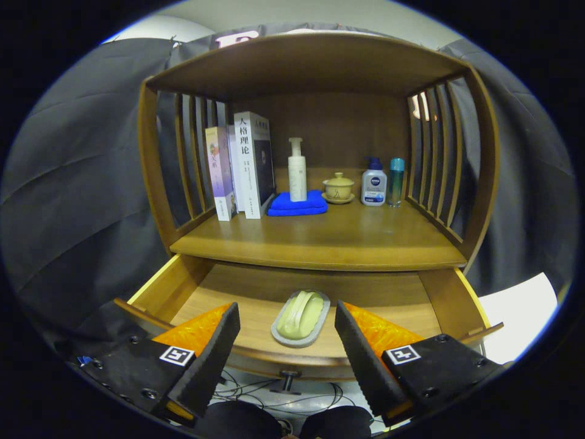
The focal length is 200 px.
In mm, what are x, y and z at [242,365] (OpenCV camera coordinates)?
(-53, 178, 153)

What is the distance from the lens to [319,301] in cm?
29.3

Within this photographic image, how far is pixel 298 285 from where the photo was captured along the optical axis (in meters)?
0.37

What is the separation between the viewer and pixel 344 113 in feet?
1.55

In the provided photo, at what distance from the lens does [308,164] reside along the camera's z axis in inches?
21.76

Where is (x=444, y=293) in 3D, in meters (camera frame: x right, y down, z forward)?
(0.254, 0.137, 0.237)

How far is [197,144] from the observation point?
1.288 ft

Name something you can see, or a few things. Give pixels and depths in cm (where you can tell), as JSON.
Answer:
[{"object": "drawer", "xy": [255, 308], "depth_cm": 31.8}, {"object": "countertop", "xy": [322, 241], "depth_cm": 32.5}, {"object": "small bottles", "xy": [374, 183], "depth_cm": 45.2}, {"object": "knob", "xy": [287, 381]}]

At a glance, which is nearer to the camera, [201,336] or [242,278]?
[201,336]

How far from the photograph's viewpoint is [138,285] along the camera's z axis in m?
0.67

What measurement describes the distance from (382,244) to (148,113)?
48.1 centimetres

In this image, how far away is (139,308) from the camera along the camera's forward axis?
0.637ft

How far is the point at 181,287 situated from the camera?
31.8 centimetres

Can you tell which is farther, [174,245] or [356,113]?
[356,113]

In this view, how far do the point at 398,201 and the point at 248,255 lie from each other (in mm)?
397

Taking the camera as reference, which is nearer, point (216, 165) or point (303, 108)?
point (216, 165)

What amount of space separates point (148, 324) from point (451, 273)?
44.0cm

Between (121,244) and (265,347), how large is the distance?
0.80 meters
